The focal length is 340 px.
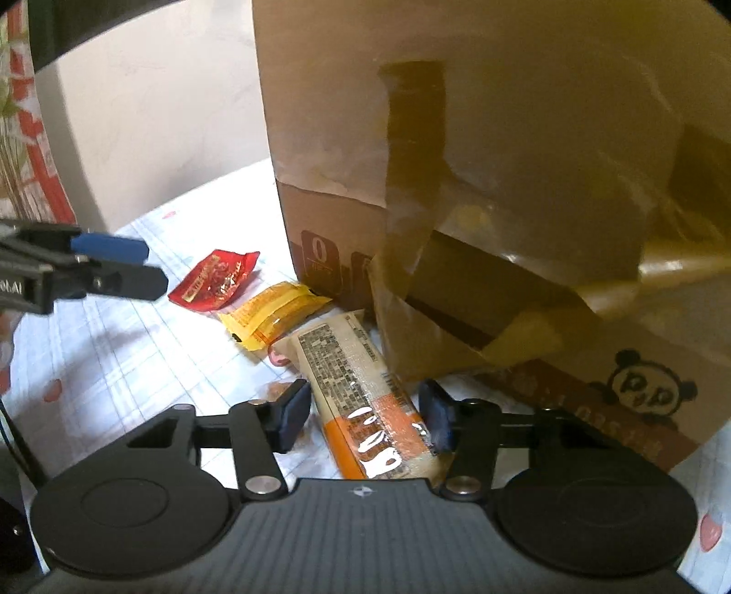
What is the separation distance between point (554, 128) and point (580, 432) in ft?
0.280

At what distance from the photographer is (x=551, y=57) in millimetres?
67

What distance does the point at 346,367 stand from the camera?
0.140m

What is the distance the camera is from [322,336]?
15.6cm

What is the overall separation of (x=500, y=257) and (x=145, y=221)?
20.39 inches

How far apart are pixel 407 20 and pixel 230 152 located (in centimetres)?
112.8

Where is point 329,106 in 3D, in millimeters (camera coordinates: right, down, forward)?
(-15, -88, 134)

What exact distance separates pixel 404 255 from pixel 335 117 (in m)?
0.071

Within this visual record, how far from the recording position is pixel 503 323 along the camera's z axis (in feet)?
0.447

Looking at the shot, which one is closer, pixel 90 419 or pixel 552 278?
pixel 552 278

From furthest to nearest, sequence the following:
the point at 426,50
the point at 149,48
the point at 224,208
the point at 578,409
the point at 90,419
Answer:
the point at 149,48
the point at 224,208
the point at 90,419
the point at 578,409
the point at 426,50

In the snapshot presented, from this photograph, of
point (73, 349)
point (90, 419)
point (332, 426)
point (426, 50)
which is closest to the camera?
point (426, 50)

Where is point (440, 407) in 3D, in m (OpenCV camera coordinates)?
(0.023, 0.032, 0.099)

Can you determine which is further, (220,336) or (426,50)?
(220,336)

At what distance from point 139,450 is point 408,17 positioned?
5.79 inches

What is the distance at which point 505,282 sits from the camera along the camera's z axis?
0.415ft

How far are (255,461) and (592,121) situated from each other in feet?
0.405

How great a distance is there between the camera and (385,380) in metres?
0.134

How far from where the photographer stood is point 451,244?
0.441 feet

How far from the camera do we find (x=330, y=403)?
127 mm

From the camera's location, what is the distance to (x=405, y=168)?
12.8cm

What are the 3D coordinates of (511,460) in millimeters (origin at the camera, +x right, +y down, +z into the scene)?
(67, 71, 132)

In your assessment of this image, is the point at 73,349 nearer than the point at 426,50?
No
